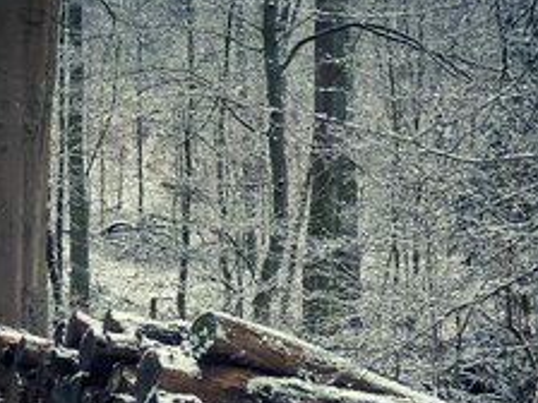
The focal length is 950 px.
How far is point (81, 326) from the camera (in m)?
6.082
